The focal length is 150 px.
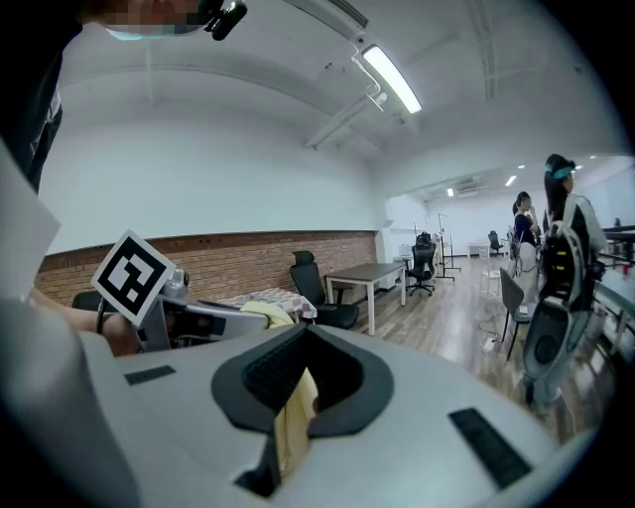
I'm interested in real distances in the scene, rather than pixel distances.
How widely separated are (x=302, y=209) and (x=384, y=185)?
2.17 m

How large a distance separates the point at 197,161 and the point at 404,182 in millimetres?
3345

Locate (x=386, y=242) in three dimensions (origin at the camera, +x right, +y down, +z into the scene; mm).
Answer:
(1695, -267, 3090)

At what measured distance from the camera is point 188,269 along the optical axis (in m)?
1.21

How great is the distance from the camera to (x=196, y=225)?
1170 mm

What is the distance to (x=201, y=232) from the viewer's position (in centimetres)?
119.9

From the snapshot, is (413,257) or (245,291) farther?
(413,257)

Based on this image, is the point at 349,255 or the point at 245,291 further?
the point at 349,255

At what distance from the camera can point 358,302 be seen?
106.80 inches

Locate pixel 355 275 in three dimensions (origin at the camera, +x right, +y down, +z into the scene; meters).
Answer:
(0.610, 0.276, 1.931)

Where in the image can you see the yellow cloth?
(294, 422)

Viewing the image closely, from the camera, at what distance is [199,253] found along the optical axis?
128.9 centimetres

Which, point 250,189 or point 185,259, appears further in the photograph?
point 250,189

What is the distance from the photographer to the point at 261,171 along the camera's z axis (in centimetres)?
155.7

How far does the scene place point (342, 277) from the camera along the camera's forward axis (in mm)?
1942

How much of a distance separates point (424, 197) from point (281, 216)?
219.74 inches

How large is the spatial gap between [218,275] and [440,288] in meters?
4.02

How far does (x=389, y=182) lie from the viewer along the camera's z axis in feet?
9.07
